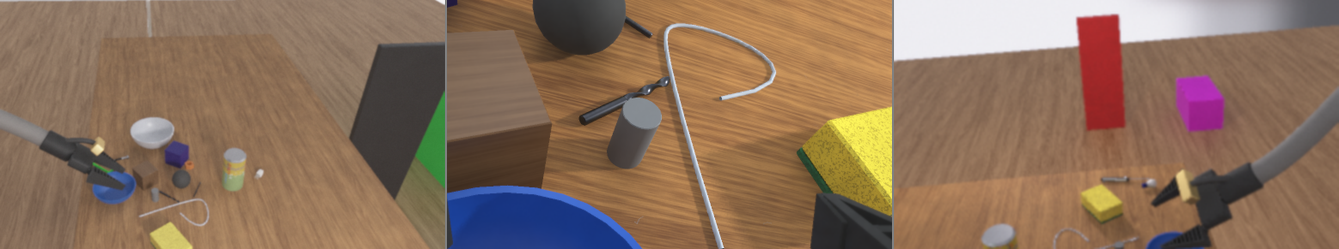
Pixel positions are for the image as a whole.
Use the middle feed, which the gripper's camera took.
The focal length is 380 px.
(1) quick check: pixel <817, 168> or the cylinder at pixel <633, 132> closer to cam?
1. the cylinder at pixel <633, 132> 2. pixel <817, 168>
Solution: 1. the cylinder at pixel <633, 132>
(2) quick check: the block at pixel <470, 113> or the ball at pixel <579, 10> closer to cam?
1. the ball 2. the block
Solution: 2. the block
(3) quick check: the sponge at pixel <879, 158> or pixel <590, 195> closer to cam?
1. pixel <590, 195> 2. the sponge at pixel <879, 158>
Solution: 1. pixel <590, 195>
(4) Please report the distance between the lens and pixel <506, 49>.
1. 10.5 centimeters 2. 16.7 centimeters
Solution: 2. 16.7 centimeters
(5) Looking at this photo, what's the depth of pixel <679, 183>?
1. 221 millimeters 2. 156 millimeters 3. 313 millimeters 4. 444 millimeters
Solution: 1. 221 millimeters
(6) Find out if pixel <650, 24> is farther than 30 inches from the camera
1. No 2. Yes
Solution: 1. No
